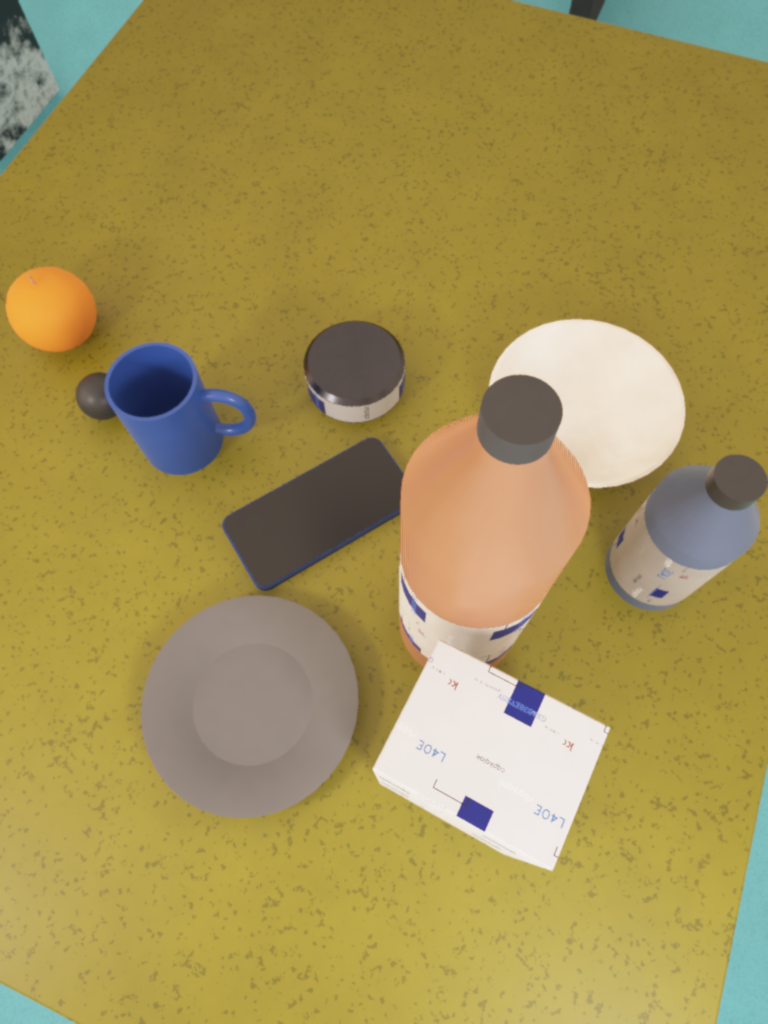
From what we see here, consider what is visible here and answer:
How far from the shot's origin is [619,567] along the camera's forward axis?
0.54 m

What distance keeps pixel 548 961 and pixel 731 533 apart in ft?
0.97

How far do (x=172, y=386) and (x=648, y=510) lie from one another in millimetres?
382

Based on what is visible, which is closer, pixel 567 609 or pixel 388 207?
pixel 567 609

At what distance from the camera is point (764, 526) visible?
57.9 centimetres

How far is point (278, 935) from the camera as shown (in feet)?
1.56

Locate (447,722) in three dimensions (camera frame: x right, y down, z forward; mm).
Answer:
(32, 104, 362)

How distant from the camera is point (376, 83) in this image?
0.78 meters

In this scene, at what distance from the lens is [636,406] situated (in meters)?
0.61

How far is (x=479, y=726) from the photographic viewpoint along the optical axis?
361mm

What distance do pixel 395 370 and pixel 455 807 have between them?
362mm

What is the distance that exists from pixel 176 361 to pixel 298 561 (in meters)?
0.18

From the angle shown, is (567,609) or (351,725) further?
(567,609)

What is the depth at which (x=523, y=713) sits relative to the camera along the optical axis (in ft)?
1.19

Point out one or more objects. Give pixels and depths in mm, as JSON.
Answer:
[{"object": "ball", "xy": [94, 397], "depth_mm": 593}, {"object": "bottle", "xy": [687, 532], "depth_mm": 444}]

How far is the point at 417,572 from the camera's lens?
363mm

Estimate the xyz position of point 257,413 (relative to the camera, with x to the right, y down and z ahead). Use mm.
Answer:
(-109, -85, 627)

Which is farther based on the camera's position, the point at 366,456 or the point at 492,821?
the point at 366,456
